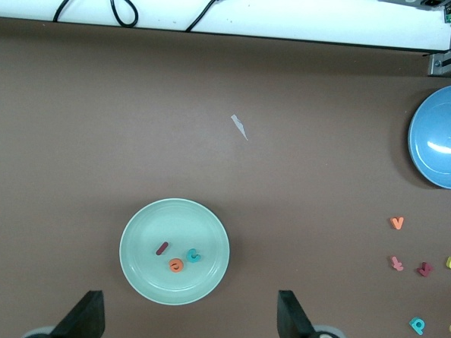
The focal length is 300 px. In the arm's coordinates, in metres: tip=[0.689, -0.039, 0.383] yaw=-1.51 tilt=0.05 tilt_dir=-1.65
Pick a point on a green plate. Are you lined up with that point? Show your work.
Green plate: at (178, 222)
Going straight down, the gripper lands at: (194, 199)
Offset right in the image ≈ -0.030 m
Offset up in the image ≈ -0.041 m
Image right, in the arm's axes = (cos(yaw), sin(yaw)) = (cos(-1.51), sin(-1.51)) = (0.061, -0.998)
Image up, in the arm's axes = (-sin(yaw), cos(yaw)) = (0.998, 0.061)
Move = offset right × image right + offset up × image up = -0.030 × (0.061, -0.998) + (-0.041) × (0.998, 0.061) = (-0.043, 0.027) m
New position = tip + move = (0.689, -0.039) + (-0.043, 0.027) = (0.646, -0.012) m
Distance to move = √((-0.043)² + 0.027²) = 0.051 m
Lined up (within 0.02 m)? 0.051 ≥ 0.02, so no
